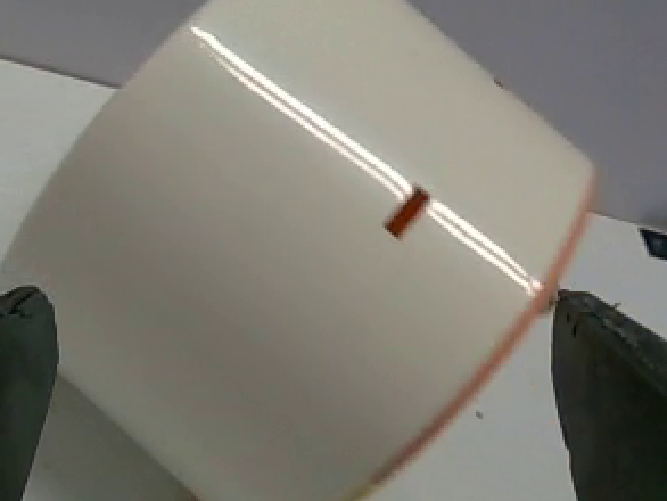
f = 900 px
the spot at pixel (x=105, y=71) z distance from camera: 0.598 meters.
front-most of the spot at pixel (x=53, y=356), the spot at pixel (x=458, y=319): The spot at pixel (x=53, y=356).
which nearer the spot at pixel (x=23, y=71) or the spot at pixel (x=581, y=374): The spot at pixel (x=581, y=374).
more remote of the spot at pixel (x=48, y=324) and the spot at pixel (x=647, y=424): The spot at pixel (x=48, y=324).
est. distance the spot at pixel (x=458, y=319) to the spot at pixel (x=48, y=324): 0.193 meters.
